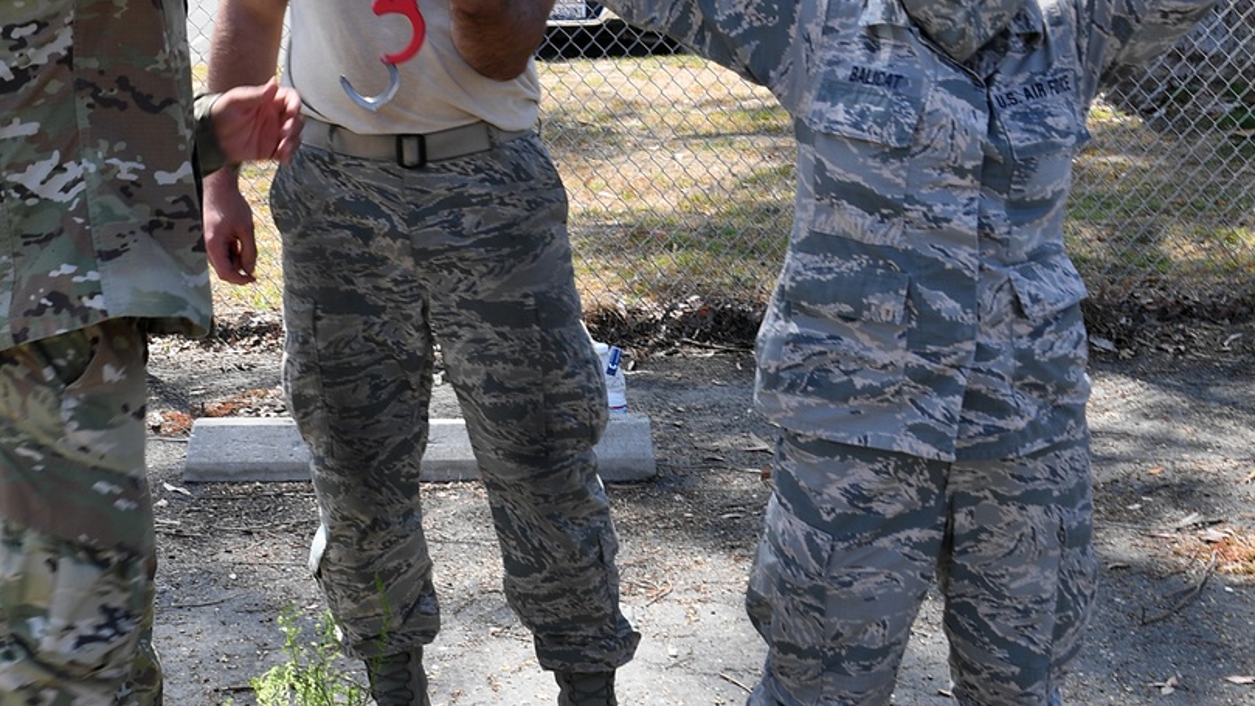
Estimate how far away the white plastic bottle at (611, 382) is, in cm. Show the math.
Edge pixels: (605, 343), (623, 412)
Real size: about 23.9 cm
Size in the image = sqrt((623 - 605)^2 + (412 - 343)^2) = 71 px
Focal length: about 1810 px
Distance from the camera = focal length * real size / size in the image = 1810 * 23.9 / 71 = 609.3 cm
